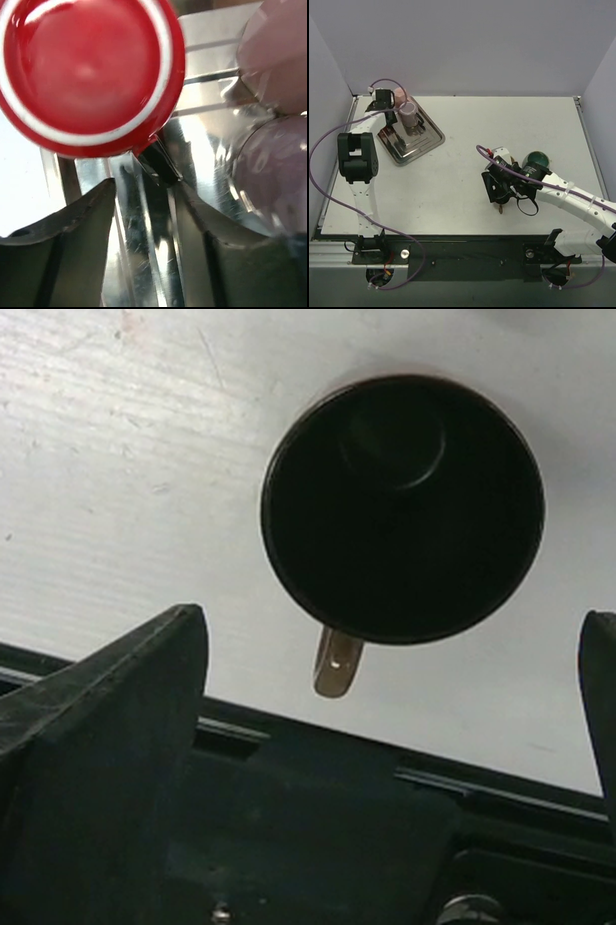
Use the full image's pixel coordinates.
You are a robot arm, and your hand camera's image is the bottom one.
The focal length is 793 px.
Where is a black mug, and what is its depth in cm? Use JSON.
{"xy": [402, 512], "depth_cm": 25.8}
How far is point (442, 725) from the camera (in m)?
0.31
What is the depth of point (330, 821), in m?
0.32
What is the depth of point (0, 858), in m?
0.07
